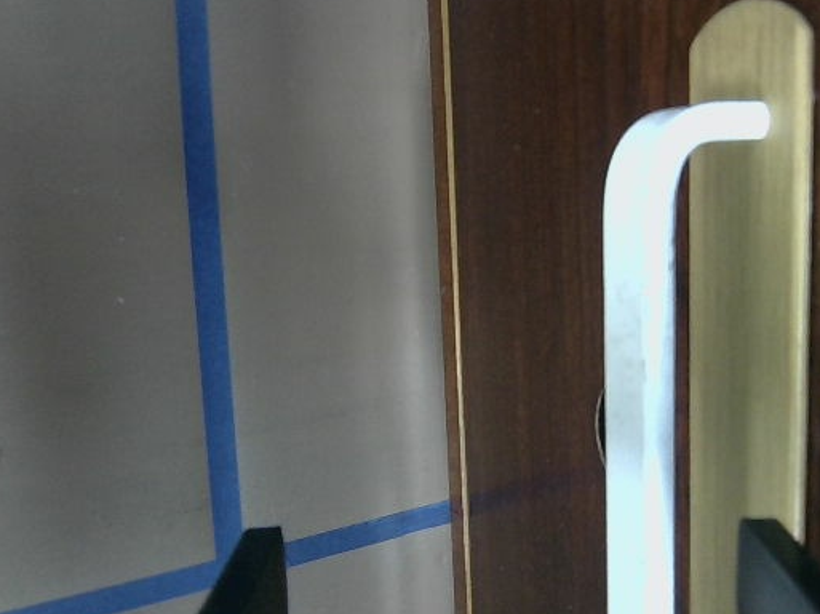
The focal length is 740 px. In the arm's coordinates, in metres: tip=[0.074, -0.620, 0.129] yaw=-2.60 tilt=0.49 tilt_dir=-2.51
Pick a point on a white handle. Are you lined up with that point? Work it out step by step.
White handle: pixel (652, 151)
Where the gripper would land: (319, 408)
Error right in the picture ≈ 0.016 m
Error up in the picture ≈ 0.081 m
Picture right, in the arm's axes = (cos(yaw), sin(yaw)) = (cos(-2.60), sin(-2.60)) = (-0.857, -0.516)
Picture up, in the arm's axes = (-sin(yaw), cos(yaw)) = (0.516, -0.857)
Move = error right × picture right + error up × picture up = 0.016 × (-0.857, -0.516) + 0.081 × (0.516, -0.857) = (0.028, -0.078) m
New position = tip + move = (0.074, -0.620) + (0.028, -0.078) = (0.102, -0.698) m
Length of the move = √(0.028² + (-0.078)²) = 0.083 m
Lined up (within 0.02 m)? 0.083 ≥ 0.02, so no
